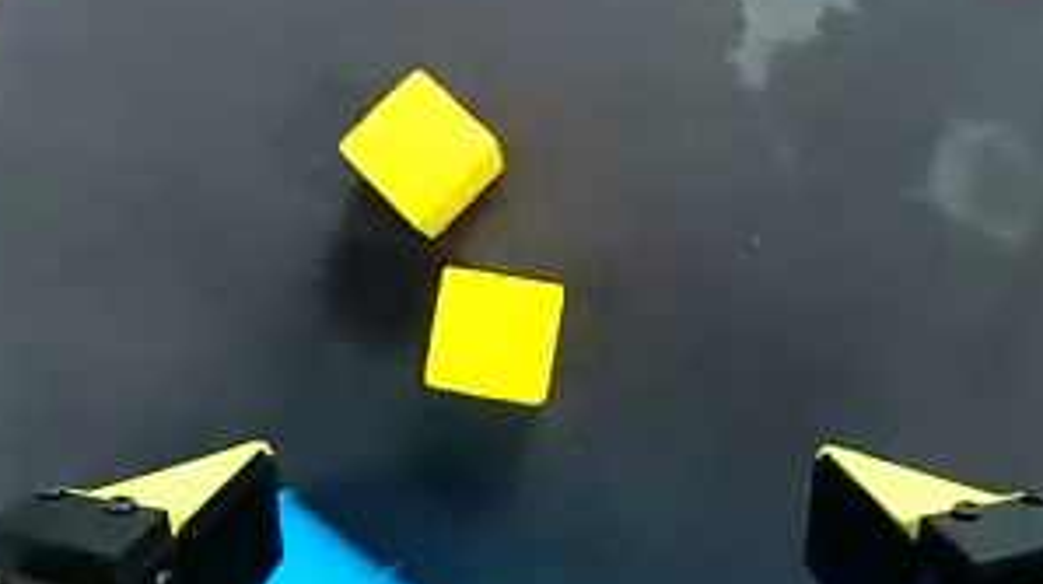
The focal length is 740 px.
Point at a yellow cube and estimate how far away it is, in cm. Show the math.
Pixel: (425, 155)
Edge pixels: (381, 195), (463, 114)
Size in pixels = sqrt((463 - 381)^2 + (195 - 114)^2) = 115 px
True size ≈ 2.9 cm
Depth = focal length * true size / size in pixels = 740 * 2.9 / 115 = 18.7 cm
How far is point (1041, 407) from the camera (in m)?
0.194
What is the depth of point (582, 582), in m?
0.189
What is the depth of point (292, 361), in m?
0.203
